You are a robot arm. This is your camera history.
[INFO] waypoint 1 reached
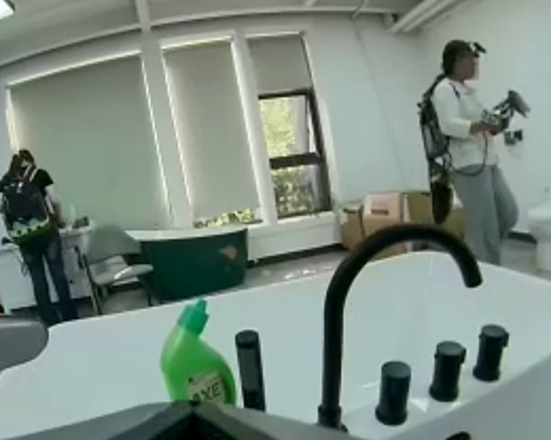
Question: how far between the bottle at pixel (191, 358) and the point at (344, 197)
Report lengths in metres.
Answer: ~3.43 m

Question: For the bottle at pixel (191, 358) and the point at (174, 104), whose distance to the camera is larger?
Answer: the point at (174, 104)

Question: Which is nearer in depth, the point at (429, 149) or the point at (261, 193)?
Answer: the point at (429, 149)

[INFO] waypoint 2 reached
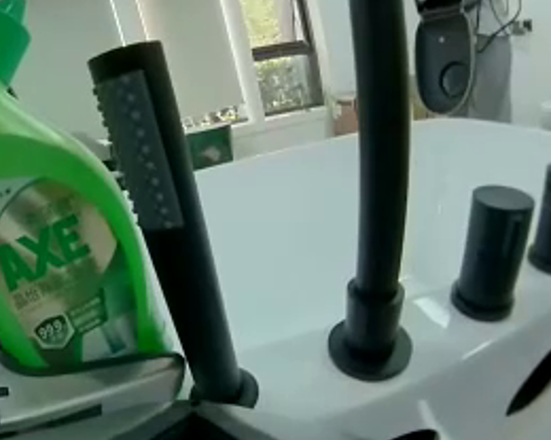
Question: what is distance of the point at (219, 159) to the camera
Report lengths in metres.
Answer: ~2.54 m

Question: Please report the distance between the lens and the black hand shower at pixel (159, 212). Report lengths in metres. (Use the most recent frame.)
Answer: ~0.11 m

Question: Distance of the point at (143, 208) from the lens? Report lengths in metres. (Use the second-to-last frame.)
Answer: ~3.10 m

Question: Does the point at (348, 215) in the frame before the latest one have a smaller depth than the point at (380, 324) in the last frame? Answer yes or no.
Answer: no

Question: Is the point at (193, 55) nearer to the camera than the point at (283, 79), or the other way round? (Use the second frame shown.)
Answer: the point at (193, 55)

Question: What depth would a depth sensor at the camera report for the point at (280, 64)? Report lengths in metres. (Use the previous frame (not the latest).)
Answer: ~3.47 m

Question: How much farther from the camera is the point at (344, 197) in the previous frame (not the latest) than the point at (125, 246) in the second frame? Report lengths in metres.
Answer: 3.48 m

